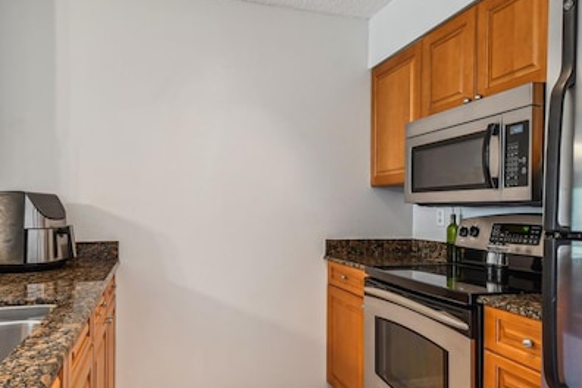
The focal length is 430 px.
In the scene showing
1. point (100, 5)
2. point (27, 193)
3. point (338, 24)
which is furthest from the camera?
point (338, 24)

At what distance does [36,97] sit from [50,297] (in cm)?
134

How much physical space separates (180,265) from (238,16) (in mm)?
1513

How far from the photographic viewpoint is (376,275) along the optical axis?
2.02 m

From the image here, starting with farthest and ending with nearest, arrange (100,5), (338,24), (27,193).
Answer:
(338,24) → (100,5) → (27,193)

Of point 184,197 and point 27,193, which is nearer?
point 27,193

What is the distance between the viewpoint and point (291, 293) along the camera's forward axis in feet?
8.63

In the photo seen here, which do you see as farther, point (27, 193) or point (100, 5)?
point (100, 5)

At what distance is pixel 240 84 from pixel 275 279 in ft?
3.93

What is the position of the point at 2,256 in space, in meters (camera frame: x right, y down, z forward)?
(-1.28, 0.28, 1.86)

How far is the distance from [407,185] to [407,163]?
0.39ft

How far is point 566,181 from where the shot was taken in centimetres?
107

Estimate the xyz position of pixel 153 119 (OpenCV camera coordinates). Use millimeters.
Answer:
(-776, -414, 2422)

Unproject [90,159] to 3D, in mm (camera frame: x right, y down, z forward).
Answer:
(-1089, -183, 2311)

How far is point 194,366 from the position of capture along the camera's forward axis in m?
2.44

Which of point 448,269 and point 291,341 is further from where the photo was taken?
point 291,341

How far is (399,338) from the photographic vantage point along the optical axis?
1854 millimetres

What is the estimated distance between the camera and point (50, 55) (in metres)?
2.27

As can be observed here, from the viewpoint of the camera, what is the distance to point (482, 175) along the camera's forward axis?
1.83m

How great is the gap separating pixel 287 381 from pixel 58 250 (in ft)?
5.04

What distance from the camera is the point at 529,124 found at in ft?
5.29

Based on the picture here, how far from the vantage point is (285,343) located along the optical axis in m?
2.61

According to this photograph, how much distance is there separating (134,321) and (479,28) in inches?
90.1
